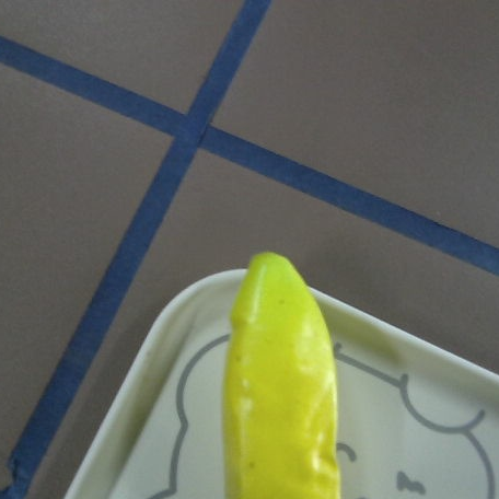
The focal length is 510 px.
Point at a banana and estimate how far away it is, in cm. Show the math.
Position in the image: (279, 389)
Endpoints: (223, 391), (334, 387)
Size in pixels = √((334 − 223)² + (391 − 387)²) = 111 px
Actual size ≈ 3.1 cm
Depth = focal length × actual size ÷ size in pixels = 510 × 3.1 ÷ 111 = 14.2 cm
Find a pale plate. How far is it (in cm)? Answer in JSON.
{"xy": [448, 443], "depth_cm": 17.2}
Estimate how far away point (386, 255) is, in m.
0.185
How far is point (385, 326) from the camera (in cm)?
17.3
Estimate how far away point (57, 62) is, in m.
0.193
